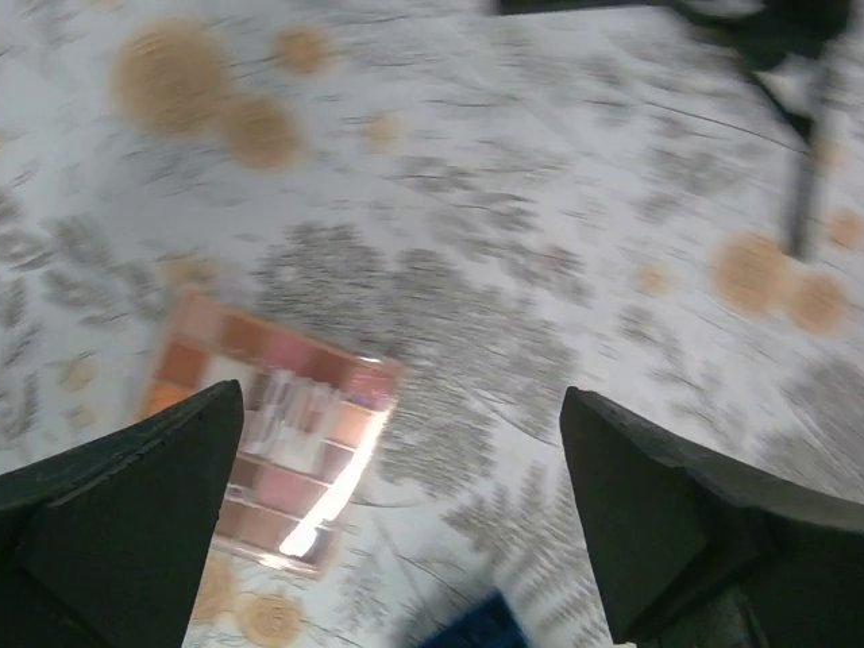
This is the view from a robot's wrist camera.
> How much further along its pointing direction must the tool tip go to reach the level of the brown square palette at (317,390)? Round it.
7 centimeters
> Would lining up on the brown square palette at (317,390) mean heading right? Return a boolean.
False
